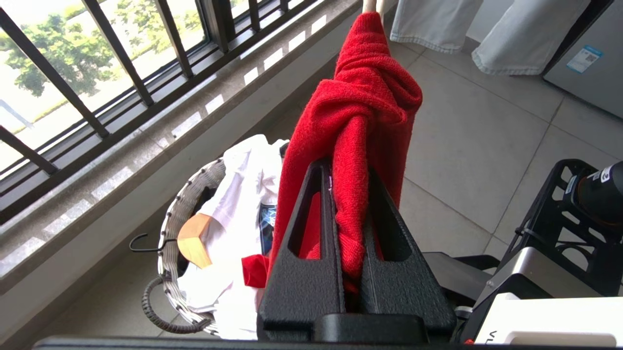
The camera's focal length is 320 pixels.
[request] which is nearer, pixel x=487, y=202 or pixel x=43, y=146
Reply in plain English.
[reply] pixel x=43, y=146
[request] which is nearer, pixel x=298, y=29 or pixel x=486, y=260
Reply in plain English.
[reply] pixel x=486, y=260
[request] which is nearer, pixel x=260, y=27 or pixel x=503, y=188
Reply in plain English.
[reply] pixel x=260, y=27
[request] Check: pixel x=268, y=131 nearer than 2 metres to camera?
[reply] Yes
